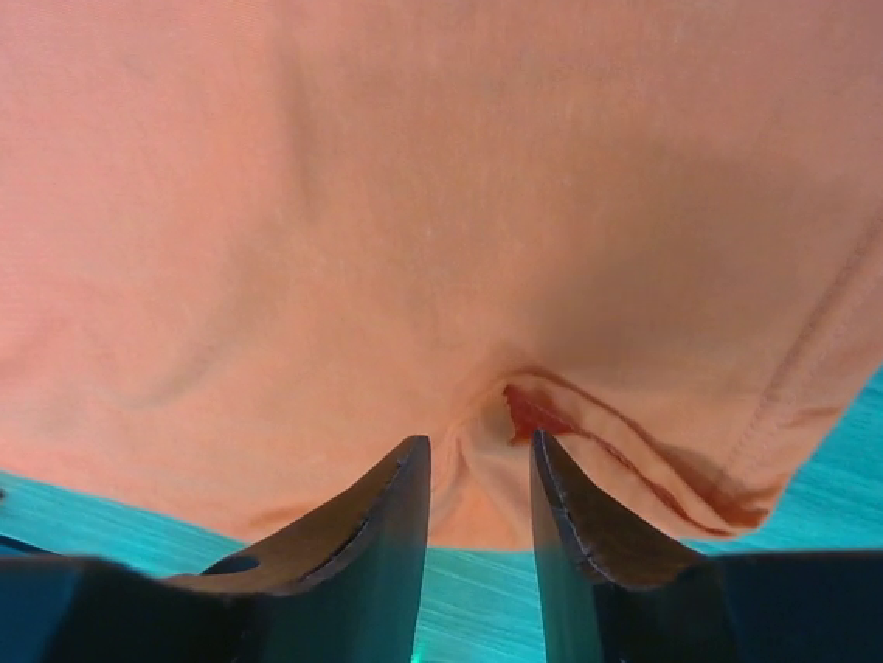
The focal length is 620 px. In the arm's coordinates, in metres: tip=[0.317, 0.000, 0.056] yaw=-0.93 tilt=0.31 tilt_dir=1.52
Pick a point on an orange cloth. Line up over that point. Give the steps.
Orange cloth: at (318, 225)
Where the gripper would land: (508, 365)
Error right in the image ≈ -0.049 m
Error up in the image ≈ 0.039 m
Image right, in the arm's axes = (cos(yaw), sin(yaw)) = (cos(-0.93), sin(-0.93)) = (0.598, -0.802)
Image up, in the arm's axes = (-sin(yaw), cos(yaw)) = (0.802, 0.598)
Move = error right × image right + error up × image up = -0.049 × (0.598, -0.802) + 0.039 × (0.802, 0.598) = (0.002, 0.063) m
Goal = tip + move = (0.317, 0.000) + (0.002, 0.063) = (0.319, 0.063) m
Distance to move = √(0.002² + 0.063²) = 0.063 m
Lined up to begin with (within 0.02 m)? 0.063 ≥ 0.02, so no
